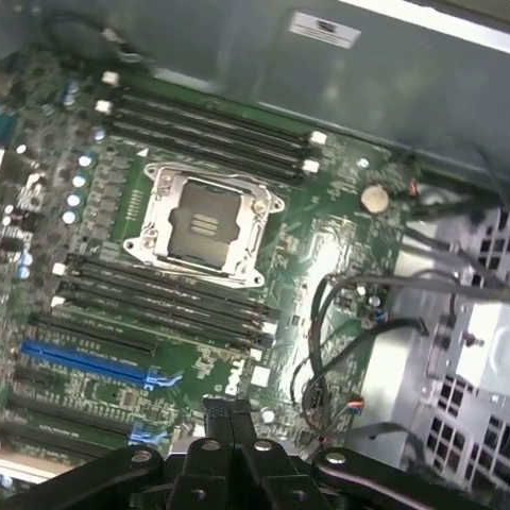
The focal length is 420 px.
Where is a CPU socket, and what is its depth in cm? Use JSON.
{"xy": [202, 233], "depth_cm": 30.0}
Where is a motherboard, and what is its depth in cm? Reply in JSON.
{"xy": [169, 222], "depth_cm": 29.8}
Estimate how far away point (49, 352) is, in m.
0.29
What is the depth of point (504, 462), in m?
0.25
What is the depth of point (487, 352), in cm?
22.7
